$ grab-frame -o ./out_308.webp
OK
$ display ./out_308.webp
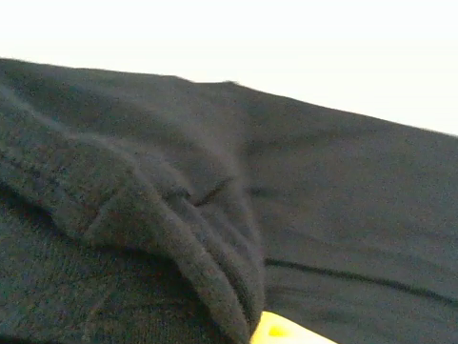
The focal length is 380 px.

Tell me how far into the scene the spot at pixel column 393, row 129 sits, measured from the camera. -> 29.6cm
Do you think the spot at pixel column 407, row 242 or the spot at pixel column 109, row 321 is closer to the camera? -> the spot at pixel column 109, row 321
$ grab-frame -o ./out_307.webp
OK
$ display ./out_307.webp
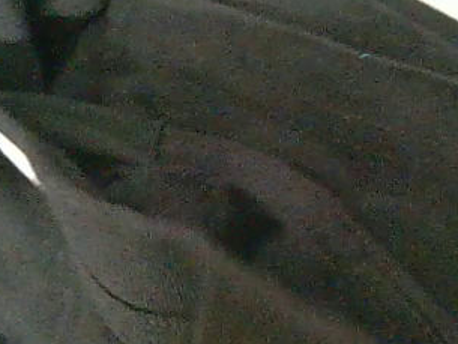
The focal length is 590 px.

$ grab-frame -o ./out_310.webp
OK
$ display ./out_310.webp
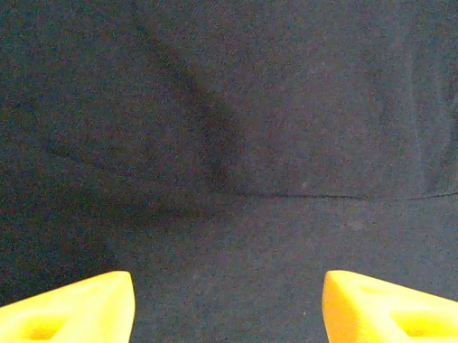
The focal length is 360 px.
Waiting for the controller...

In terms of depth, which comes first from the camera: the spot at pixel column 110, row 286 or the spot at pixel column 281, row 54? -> the spot at pixel column 110, row 286
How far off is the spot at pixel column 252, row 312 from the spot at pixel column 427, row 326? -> 7.7cm
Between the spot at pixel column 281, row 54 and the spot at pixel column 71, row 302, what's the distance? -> 10.2cm
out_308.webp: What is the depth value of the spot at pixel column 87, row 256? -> 7.7cm
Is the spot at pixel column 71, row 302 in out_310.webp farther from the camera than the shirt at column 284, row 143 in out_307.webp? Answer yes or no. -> no
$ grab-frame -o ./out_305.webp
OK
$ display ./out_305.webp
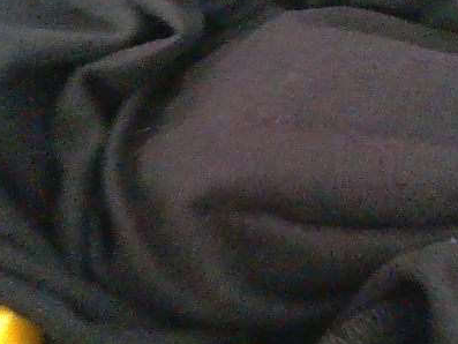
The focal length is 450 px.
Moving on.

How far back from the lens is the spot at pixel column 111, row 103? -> 10.7cm
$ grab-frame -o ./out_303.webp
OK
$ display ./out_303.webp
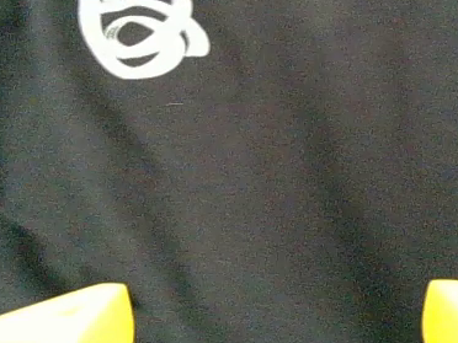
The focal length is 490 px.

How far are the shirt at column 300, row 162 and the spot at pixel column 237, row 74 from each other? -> 4.4cm
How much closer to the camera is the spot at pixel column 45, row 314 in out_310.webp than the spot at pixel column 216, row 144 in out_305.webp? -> 2.4cm
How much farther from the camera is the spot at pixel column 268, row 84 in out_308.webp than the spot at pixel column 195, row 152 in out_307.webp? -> 14.0cm
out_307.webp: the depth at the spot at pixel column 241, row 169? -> 15.0cm
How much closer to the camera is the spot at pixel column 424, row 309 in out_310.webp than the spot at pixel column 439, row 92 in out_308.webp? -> 22.4cm
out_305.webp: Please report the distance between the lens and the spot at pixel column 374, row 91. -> 9.7cm
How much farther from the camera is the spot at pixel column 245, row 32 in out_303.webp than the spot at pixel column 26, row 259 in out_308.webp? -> 11.6cm
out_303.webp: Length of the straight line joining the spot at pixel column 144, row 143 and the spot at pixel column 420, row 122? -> 10.8cm
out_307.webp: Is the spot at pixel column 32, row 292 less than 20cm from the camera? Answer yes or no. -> yes
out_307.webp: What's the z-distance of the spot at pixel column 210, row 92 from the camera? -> 15.7cm
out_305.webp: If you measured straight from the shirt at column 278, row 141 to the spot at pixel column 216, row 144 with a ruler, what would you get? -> 1.3cm
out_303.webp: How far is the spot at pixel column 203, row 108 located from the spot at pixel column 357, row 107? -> 6.1cm
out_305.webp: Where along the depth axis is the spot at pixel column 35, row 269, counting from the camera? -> 9.0cm
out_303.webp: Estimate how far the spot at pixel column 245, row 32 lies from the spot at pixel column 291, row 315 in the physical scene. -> 11.0cm
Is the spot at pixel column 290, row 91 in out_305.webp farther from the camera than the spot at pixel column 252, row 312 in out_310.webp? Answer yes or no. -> no
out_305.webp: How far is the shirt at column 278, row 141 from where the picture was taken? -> 9.4cm
